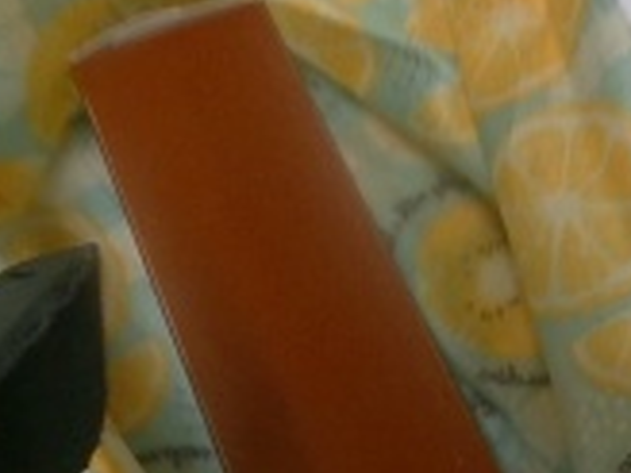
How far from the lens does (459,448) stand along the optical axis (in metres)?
0.161

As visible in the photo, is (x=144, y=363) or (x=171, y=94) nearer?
(x=171, y=94)

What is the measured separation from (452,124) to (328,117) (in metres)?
0.042

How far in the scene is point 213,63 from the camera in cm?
19.4

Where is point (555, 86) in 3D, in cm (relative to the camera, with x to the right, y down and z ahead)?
(5.7, -3.5, 20.0)

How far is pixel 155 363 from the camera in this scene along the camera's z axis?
0.711 feet

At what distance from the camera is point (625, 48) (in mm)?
185

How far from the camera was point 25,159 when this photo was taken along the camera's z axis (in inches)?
8.33

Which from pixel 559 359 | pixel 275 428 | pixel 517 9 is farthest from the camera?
pixel 517 9

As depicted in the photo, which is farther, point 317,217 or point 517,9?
point 517,9

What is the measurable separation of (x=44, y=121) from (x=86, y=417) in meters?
0.133

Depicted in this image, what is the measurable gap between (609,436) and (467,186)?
96 mm

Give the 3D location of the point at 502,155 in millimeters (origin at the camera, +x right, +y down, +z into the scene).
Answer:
(45, -19, 204)

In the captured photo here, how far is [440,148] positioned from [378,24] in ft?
0.125

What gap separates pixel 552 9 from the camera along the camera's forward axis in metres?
0.207

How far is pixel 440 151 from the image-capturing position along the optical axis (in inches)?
9.17

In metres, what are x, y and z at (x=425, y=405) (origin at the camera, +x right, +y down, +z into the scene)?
(0.022, 0.033, 0.164)

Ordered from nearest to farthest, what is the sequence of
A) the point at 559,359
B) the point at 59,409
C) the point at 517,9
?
the point at 59,409 → the point at 559,359 → the point at 517,9

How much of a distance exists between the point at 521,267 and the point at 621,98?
0.142 ft

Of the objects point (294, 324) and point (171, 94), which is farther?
point (171, 94)

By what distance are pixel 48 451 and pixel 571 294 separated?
0.129 m

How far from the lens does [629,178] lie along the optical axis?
7.02 inches

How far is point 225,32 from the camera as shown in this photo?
0.198 meters
